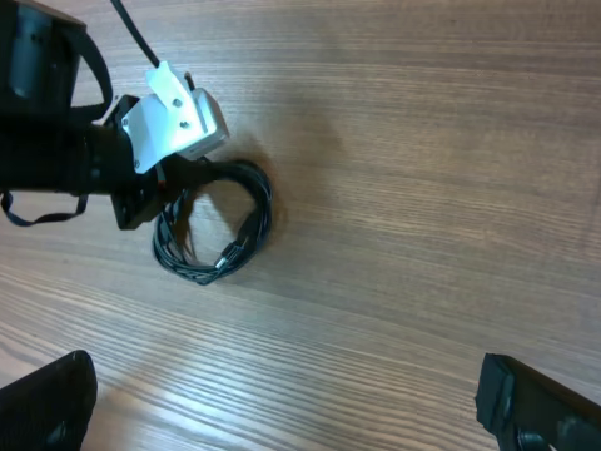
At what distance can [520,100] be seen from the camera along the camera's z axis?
0.341 meters

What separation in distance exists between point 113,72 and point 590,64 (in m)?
0.479

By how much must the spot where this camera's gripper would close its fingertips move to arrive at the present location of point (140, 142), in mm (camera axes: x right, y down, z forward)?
(-123, -100, 220)

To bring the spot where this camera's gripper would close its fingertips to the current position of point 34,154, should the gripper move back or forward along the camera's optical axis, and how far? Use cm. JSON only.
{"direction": "forward", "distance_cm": 17.3}

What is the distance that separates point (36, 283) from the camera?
0.524 m

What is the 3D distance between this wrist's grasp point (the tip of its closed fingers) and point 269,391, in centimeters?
35.8

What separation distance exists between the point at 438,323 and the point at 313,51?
28.3cm

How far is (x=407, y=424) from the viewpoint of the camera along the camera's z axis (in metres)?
0.380

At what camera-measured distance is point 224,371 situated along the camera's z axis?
0.439m

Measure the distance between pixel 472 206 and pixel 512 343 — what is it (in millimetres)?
123

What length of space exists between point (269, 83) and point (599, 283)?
342 millimetres

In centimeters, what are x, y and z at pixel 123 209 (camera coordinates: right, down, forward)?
(-15.1, -1.3, 34.1)

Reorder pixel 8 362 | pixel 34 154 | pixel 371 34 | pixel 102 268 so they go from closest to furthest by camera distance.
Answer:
pixel 34 154, pixel 371 34, pixel 102 268, pixel 8 362

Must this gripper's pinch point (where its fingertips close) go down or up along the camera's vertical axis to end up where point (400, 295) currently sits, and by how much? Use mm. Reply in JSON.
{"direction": "down", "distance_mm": 30}

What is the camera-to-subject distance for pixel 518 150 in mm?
343

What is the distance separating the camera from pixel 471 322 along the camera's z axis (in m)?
0.360

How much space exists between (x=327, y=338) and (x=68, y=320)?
34.0 centimetres

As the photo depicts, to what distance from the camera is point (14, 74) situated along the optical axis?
0.778 feet

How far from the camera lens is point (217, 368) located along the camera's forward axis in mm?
442

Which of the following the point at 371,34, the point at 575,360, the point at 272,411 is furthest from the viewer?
the point at 272,411

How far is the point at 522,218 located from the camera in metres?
0.344

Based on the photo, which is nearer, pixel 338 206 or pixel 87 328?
pixel 338 206

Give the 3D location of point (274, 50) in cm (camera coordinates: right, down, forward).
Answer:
(-2.6, -17.7, 40.8)

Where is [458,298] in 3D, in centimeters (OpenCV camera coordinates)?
(14.0, 6.5, 36.2)

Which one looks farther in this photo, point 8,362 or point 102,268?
point 8,362

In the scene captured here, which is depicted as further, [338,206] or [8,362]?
[8,362]

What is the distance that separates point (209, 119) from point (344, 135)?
14.4 centimetres
